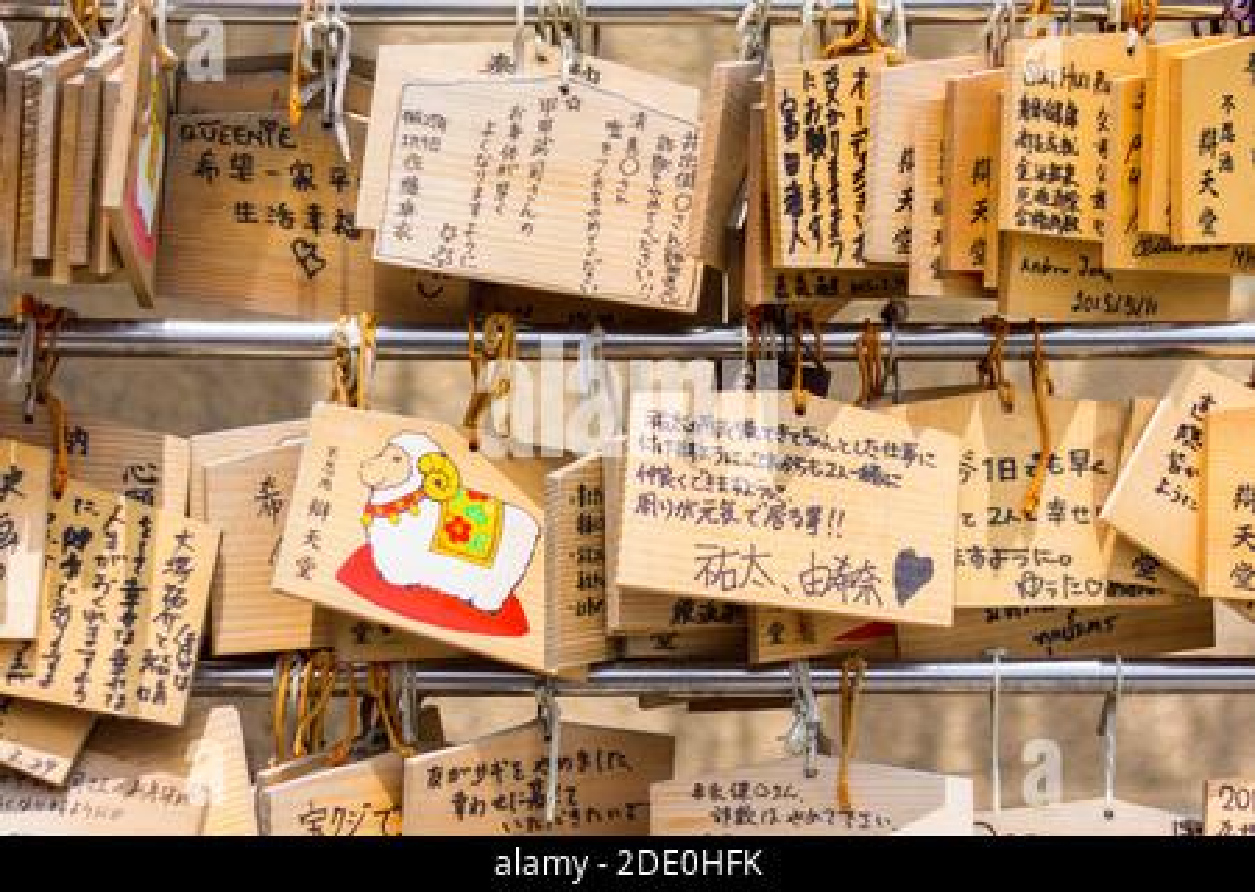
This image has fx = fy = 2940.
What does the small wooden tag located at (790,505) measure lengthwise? 0.14 m
